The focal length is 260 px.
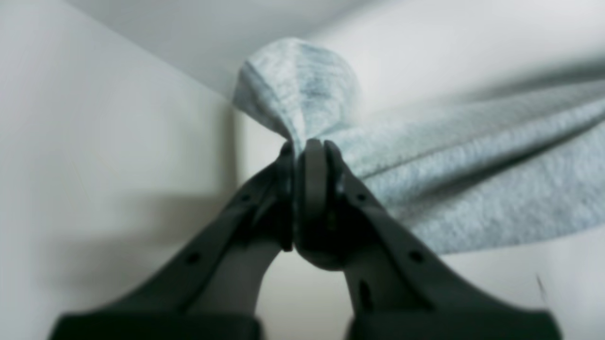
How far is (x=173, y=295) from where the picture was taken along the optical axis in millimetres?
52

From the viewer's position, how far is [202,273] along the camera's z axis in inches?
2.26

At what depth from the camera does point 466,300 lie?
0.05 meters

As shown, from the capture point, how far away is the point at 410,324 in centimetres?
3.9

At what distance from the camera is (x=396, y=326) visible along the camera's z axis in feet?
0.13
